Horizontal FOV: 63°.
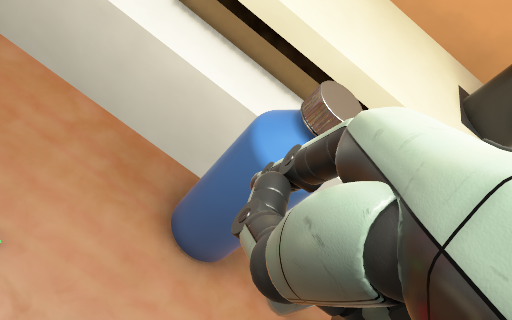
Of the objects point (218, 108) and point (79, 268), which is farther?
point (218, 108)

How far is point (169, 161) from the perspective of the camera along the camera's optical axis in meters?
0.671

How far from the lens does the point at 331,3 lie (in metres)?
1.012

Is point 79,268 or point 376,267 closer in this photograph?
point 376,267

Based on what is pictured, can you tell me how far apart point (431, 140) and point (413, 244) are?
0.031 m

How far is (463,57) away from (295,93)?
2.503 ft

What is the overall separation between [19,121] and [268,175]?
0.517 metres

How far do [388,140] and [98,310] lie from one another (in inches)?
19.17

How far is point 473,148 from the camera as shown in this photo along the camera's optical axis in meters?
0.086

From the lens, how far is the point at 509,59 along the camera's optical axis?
4.791ft

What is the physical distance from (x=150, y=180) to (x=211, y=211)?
6.14 inches

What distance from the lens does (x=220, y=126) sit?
1.060 m

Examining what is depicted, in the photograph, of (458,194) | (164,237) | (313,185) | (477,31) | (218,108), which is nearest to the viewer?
(458,194)

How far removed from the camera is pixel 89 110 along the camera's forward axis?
640 millimetres

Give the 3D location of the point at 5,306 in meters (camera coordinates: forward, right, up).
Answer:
(0.449, -0.271, -0.158)

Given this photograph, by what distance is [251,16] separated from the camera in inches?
43.02

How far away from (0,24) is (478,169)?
4.188ft

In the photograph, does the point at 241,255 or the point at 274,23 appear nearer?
the point at 241,255

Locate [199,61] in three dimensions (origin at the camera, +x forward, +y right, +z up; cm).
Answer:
(99.1, -13.5, 23.5)

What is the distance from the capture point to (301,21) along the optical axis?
0.883 m

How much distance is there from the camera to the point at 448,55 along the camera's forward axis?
1.302 metres

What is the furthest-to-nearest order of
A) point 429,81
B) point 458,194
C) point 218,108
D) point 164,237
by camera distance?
point 429,81 > point 218,108 > point 164,237 > point 458,194

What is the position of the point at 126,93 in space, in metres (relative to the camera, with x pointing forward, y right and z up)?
(1.091, -0.340, 0.175)
